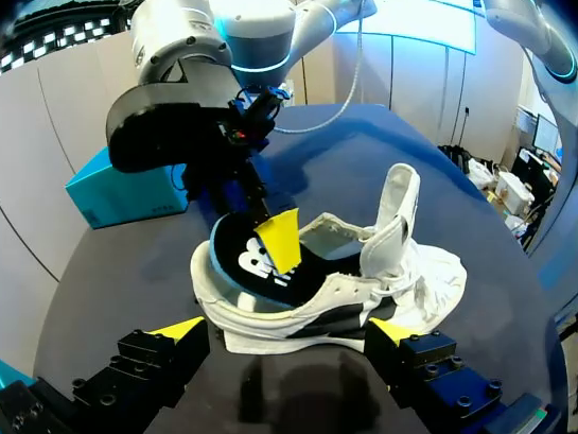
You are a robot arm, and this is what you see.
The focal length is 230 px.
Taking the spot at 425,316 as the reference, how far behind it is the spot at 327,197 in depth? Roughly 223 millimetres
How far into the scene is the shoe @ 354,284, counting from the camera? Roughly 144 millimetres
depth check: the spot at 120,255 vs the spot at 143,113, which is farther The spot at 120,255
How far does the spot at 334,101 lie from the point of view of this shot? Roughly 1953 millimetres
